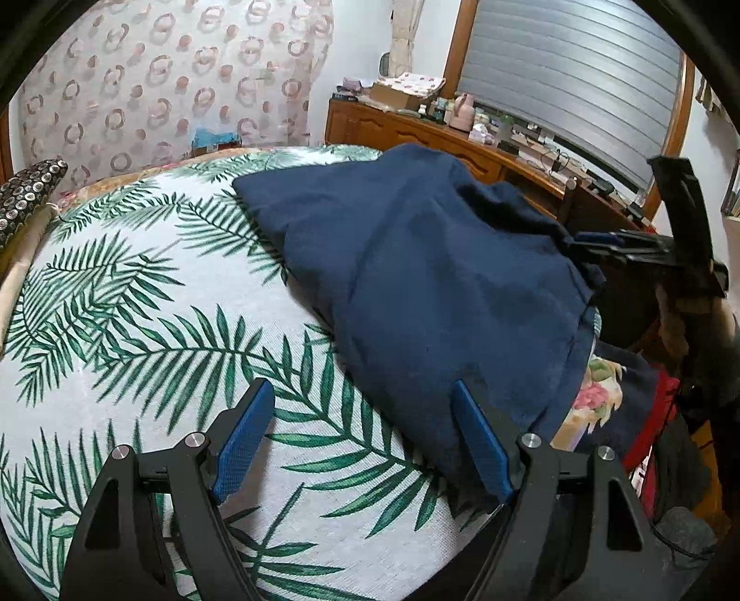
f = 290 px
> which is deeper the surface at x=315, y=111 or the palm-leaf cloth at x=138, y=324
surface at x=315, y=111
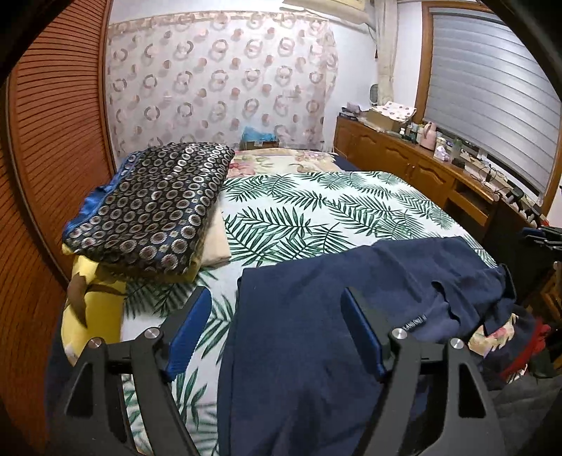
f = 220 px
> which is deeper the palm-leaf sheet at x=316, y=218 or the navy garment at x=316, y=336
palm-leaf sheet
